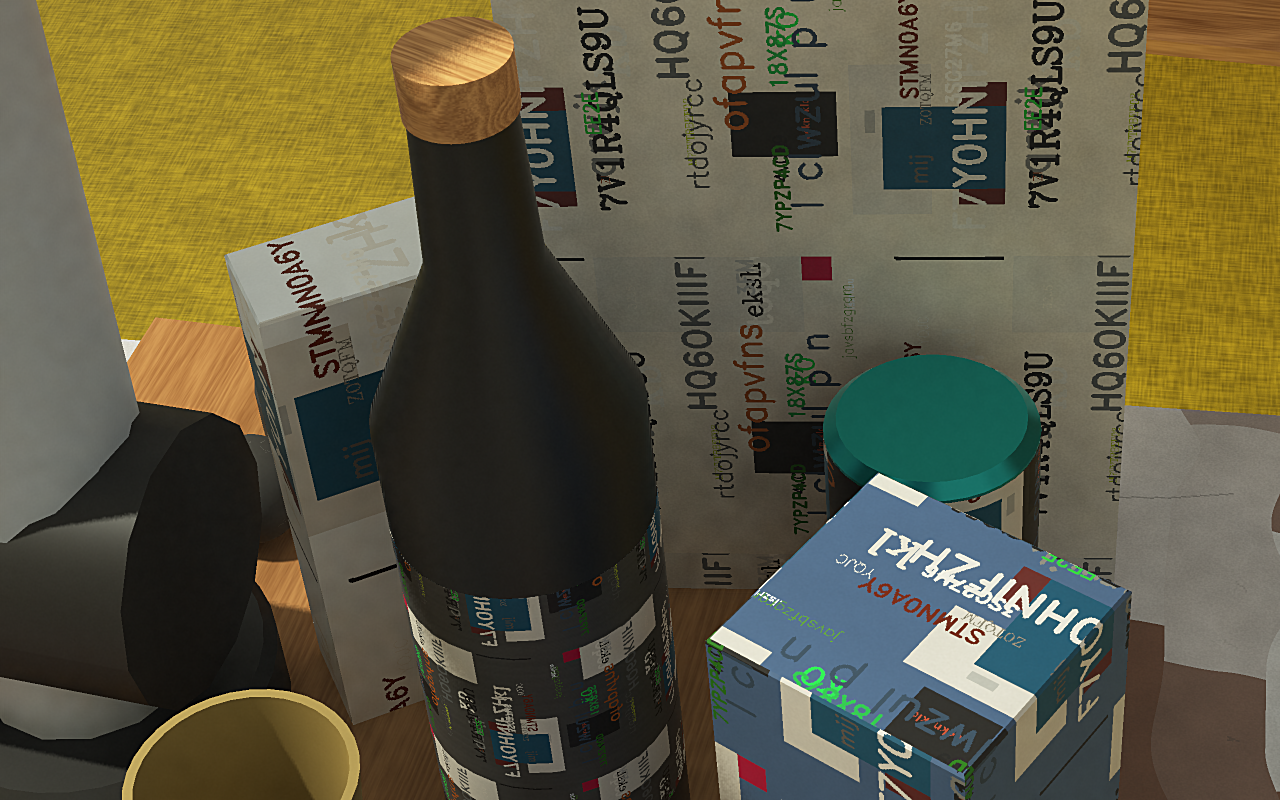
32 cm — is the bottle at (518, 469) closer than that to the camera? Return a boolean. False
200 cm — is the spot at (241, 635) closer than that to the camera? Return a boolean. True
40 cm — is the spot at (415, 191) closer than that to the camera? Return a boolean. False
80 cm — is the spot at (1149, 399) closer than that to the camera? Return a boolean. False
